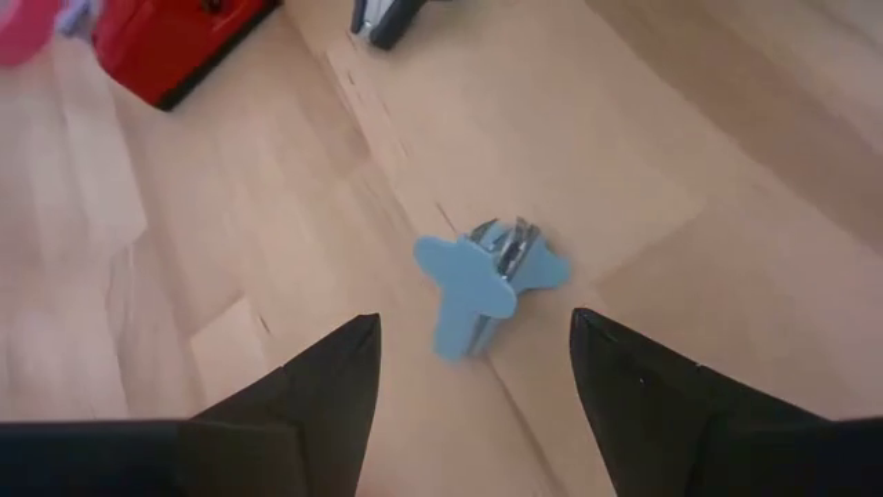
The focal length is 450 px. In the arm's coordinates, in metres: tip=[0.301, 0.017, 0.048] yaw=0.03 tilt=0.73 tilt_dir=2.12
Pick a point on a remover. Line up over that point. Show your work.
Remover: at (491, 282)
Spot straight below the gripper: (535, 341)
Gap right in the picture ≈ -0.004 m
Gap up in the picture ≈ 0.014 m
Picture right, in the arm's axes = (cos(yaw), sin(yaw)) = (cos(0.03), sin(0.03)) = (1.000, 0.030)
Picture up, in the arm's axes = (-sin(yaw), cos(yaw)) = (-0.030, 1.000)
Move = gap right · picture right + gap up · picture up = -0.004 · (1.000, 0.030) + 0.014 · (-0.030, 1.000) = (-0.004, 0.014) m
Goal = tip + move = (0.301, 0.017) + (-0.004, 0.014) = (0.297, 0.031) m
Length of the move = √((-0.004)² + 0.014²) = 0.015 m
Lined up before moving (within 0.02 m)? 0.015 < 0.02, so yes
